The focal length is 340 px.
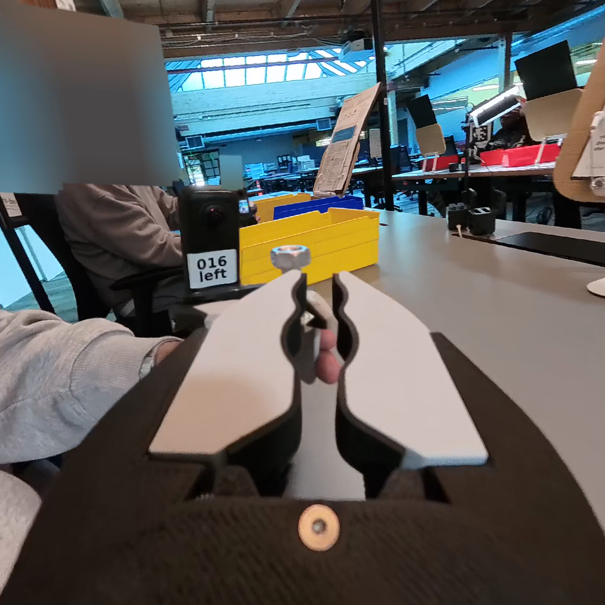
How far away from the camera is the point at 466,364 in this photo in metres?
0.084

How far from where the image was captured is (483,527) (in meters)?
0.050

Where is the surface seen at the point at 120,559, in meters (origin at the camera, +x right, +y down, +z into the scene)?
(-0.025, 0.035, 0.049)

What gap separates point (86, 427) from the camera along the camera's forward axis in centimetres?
30.2

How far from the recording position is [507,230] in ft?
2.465

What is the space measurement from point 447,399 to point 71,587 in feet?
0.232

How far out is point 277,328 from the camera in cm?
9.7

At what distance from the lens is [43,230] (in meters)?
0.982

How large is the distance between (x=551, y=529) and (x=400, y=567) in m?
0.027

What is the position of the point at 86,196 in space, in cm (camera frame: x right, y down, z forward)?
(-56.3, -28.2, 92.2)

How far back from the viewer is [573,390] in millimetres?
275

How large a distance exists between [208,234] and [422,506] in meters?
0.252

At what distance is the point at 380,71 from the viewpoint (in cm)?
156.0

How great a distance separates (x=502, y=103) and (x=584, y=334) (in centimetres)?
224.3

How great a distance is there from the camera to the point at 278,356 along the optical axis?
88 millimetres

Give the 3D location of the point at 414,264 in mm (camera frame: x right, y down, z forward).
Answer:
(225, -77, 653)
